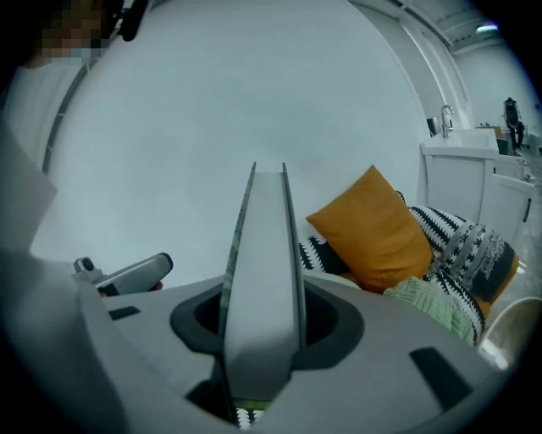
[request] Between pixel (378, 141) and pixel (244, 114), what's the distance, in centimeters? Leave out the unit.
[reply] 63.5
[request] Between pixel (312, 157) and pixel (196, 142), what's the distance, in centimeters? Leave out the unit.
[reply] 46.5
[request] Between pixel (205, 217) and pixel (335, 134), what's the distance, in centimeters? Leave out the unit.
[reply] 66.0
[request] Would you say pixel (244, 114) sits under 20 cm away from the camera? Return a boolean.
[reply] false
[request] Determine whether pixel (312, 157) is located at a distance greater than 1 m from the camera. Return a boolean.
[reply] false
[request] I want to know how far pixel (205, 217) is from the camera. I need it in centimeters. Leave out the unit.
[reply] 51.6
